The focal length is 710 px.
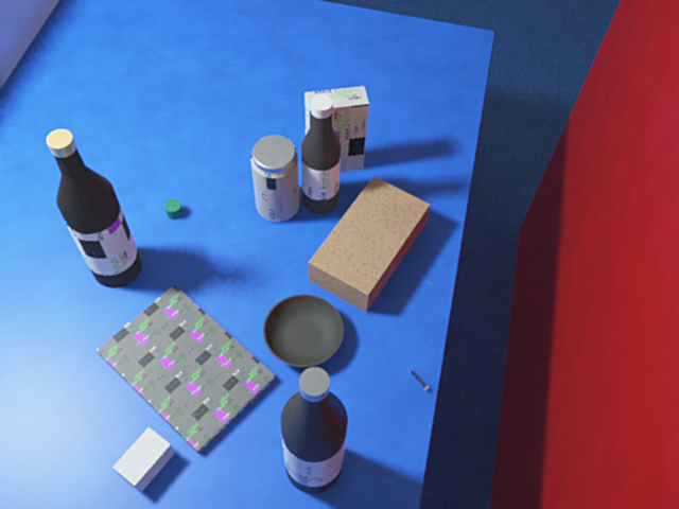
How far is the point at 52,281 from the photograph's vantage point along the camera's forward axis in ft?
3.58

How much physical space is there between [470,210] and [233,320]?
3.560ft

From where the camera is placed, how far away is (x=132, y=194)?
1.18m

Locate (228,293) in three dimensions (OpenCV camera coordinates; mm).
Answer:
(-170, 59, 1092)

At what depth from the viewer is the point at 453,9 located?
243.8cm

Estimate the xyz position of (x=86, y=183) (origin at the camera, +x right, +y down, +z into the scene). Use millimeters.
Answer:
(-324, -90, 910)

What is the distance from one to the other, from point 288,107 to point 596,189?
1.842 ft

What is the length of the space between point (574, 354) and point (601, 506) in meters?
0.31

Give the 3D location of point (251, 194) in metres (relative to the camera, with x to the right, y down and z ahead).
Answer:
(-0.147, -0.101, 1.192)

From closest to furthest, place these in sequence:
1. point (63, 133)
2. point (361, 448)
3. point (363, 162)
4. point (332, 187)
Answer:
point (63, 133) < point (361, 448) < point (332, 187) < point (363, 162)

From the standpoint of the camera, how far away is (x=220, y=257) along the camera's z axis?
44.31 inches

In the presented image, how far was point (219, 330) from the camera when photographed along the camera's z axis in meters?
1.04

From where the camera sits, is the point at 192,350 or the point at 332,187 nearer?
the point at 192,350

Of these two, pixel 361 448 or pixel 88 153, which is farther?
pixel 88 153

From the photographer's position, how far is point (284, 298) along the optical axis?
41.68 inches

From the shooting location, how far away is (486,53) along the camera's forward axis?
139.1cm

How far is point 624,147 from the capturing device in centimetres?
109.3

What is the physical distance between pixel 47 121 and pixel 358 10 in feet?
2.10

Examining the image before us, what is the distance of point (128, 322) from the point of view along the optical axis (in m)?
1.04

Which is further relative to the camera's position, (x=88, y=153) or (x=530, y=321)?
(x=530, y=321)

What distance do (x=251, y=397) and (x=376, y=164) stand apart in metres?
0.47

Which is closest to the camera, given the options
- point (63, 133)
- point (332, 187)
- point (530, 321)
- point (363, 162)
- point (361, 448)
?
point (63, 133)

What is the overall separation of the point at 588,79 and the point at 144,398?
1.08 metres
